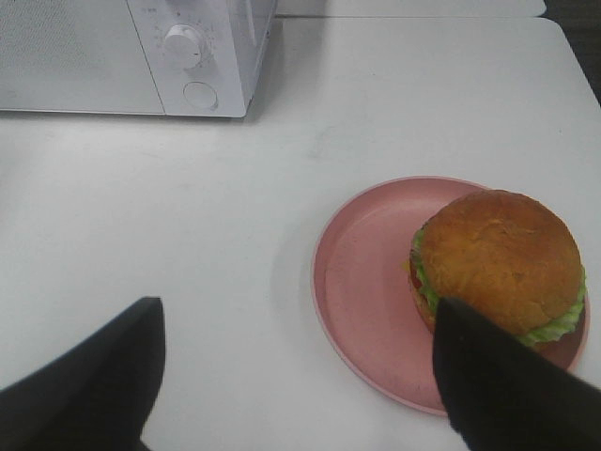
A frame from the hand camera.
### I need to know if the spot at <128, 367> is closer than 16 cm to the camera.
Yes.

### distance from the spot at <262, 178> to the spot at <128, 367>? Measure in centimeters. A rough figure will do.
About 40 cm.

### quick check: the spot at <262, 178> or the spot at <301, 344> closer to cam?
The spot at <301, 344>.

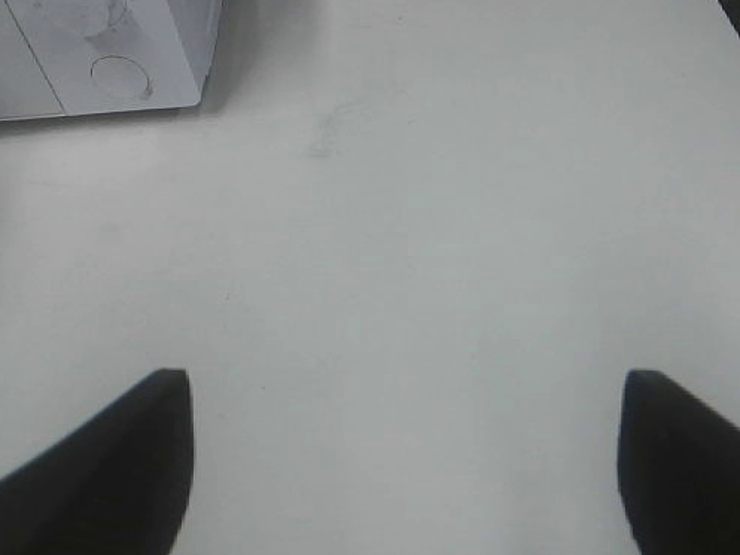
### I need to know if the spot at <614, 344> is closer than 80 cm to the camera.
Yes.

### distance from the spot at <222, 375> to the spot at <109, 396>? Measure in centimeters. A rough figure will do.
About 6 cm.

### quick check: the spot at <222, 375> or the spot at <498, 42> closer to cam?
The spot at <222, 375>.

